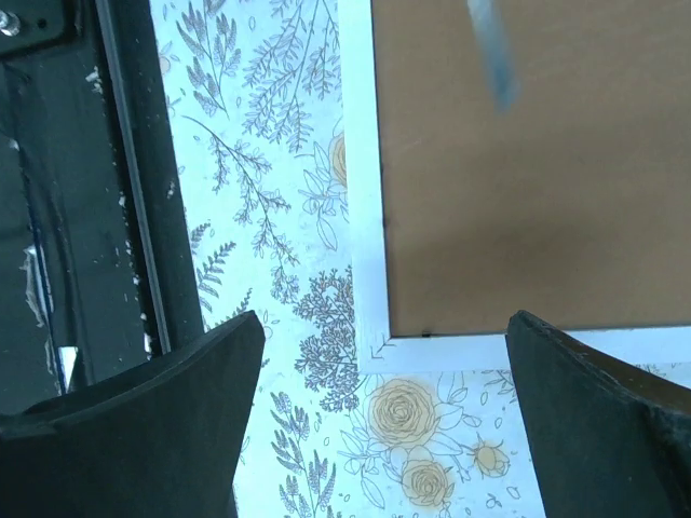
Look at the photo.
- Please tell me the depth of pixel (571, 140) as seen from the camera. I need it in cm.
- 22.6 cm
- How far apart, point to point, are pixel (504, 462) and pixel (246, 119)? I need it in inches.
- 9.7 in
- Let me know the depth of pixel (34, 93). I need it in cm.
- 31.2 cm
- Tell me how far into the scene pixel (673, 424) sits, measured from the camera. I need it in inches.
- 2.3 in
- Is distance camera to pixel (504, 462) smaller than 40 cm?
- yes
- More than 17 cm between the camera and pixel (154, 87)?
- yes
